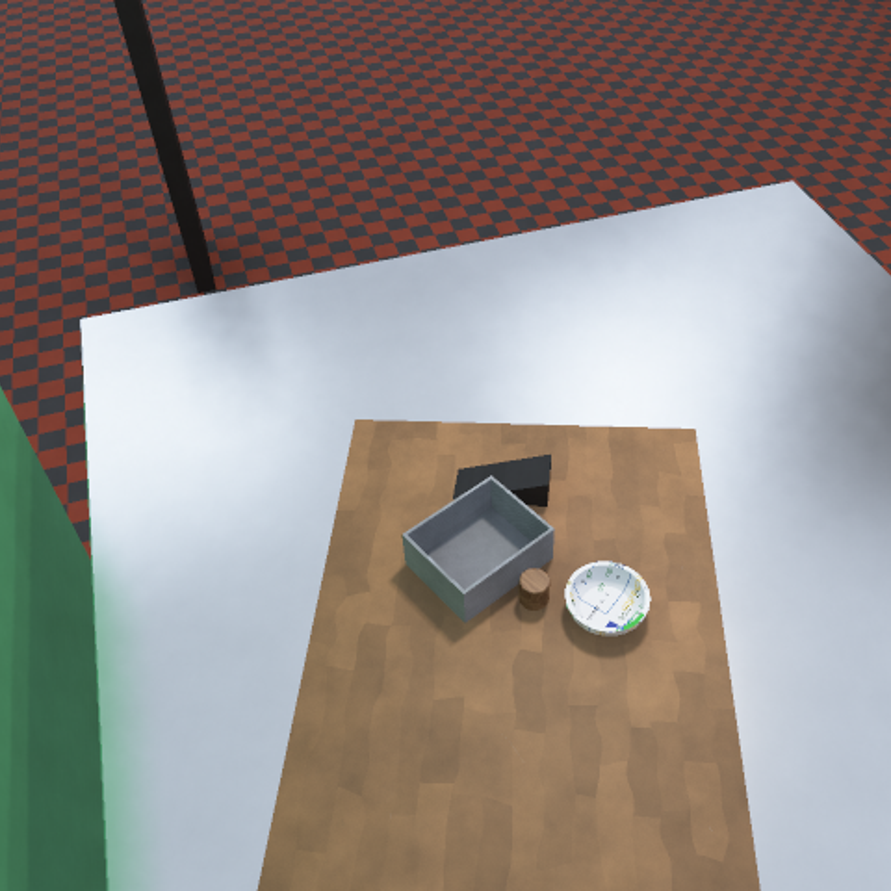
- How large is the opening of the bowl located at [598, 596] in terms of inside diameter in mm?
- 72 millimeters.
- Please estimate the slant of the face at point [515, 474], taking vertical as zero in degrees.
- 71 degrees.
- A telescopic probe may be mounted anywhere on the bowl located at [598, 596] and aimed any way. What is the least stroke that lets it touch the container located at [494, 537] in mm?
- 39 millimeters.
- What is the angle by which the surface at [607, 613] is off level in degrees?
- 0 degrees.
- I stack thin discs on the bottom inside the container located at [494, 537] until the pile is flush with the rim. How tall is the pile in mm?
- 45 millimeters.
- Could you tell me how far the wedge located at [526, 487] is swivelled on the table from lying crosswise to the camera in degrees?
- 8 degrees.
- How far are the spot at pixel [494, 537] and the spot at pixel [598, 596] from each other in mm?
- 128 millimeters.
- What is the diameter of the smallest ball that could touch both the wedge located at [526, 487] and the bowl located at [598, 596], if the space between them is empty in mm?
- 102 millimeters.
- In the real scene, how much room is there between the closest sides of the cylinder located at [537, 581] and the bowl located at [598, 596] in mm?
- 16 millimeters.
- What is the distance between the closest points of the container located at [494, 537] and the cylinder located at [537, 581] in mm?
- 8 millimeters.
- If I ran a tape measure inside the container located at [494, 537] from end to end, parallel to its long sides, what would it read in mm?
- 111 millimeters.
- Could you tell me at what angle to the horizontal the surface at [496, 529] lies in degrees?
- 0 degrees.
